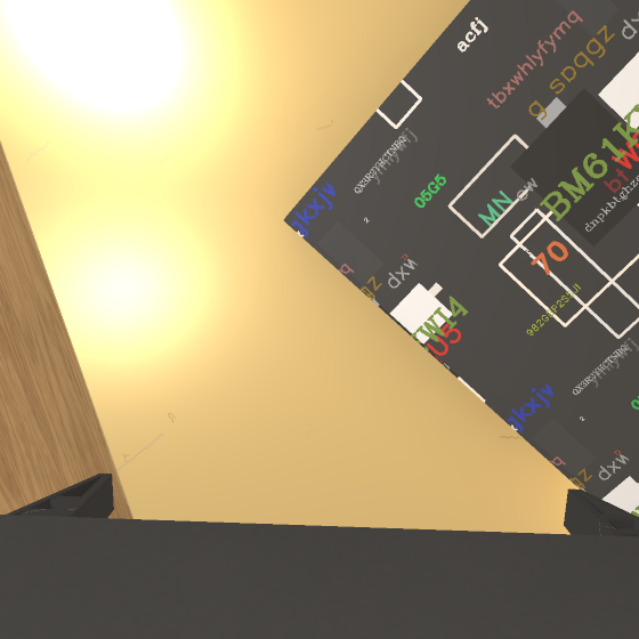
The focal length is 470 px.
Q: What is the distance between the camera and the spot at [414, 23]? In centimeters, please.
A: 16.7 cm
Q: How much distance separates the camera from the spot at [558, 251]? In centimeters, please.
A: 16.0 cm
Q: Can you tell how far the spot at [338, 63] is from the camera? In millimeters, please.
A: 172 mm
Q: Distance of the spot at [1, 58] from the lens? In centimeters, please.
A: 18.0 cm
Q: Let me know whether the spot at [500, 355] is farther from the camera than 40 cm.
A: Nope
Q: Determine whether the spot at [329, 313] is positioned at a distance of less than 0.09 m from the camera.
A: Nope
